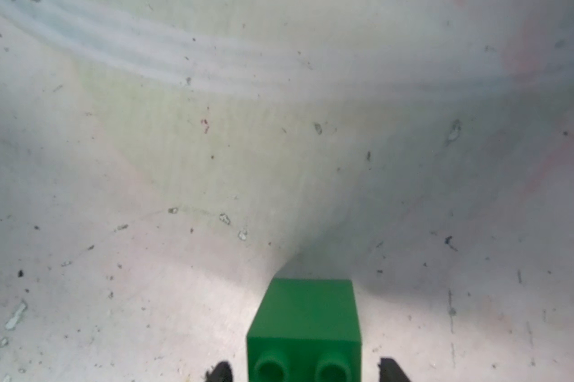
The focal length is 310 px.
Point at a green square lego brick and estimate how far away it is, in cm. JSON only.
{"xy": [304, 369], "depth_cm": 8.3}
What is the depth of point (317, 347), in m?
0.082
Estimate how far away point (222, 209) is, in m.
0.125
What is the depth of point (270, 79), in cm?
11.6
